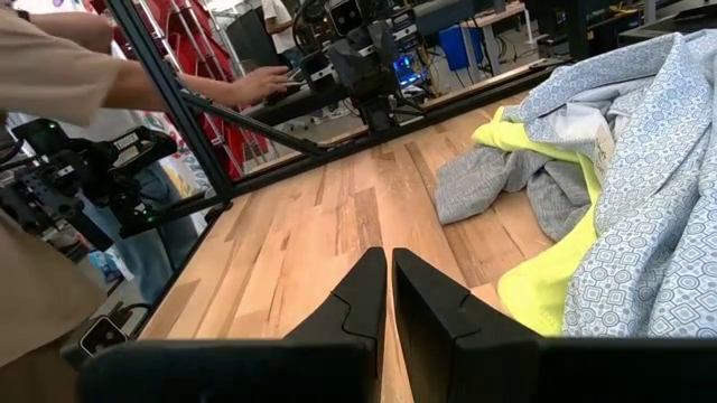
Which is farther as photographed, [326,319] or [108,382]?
[326,319]

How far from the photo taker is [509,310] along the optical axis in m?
0.254

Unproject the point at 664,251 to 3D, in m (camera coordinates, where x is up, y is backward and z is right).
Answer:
(-0.025, -0.180, 0.156)

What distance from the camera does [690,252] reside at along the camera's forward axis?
0.551 ft

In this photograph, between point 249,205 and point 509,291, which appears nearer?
point 509,291

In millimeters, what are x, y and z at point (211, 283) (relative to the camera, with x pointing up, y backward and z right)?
(-105, -454, -181)

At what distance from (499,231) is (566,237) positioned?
6.5cm

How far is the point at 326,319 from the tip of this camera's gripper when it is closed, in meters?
0.048

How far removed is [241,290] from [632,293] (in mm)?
366

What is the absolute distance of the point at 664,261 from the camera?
0.584 ft

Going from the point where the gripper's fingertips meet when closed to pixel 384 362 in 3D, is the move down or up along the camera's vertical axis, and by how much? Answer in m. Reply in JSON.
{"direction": "down", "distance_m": 0.100}

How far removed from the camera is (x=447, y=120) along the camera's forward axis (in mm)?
664

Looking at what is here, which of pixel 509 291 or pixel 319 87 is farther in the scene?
pixel 319 87

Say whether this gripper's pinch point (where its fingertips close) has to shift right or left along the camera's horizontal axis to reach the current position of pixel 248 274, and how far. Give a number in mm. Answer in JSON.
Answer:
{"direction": "left", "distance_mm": 140}

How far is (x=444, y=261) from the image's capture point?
335mm

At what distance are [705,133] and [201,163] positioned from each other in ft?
2.469

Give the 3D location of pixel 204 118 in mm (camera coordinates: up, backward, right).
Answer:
(170, -743, -310)

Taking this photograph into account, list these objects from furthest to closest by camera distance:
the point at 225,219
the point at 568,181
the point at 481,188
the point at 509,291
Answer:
the point at 225,219, the point at 481,188, the point at 568,181, the point at 509,291

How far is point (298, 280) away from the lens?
393mm

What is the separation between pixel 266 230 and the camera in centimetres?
53.2

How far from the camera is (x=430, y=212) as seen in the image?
0.417 metres

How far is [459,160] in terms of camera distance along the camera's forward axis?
1.601 feet

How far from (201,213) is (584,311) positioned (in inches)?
29.09

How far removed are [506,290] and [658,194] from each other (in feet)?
0.369

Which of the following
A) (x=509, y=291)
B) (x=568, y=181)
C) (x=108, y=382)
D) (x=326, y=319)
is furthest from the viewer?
(x=568, y=181)

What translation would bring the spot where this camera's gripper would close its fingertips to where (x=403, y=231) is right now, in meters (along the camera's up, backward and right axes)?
(-0.015, -0.293, 0.044)

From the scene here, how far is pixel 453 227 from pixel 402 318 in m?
0.299
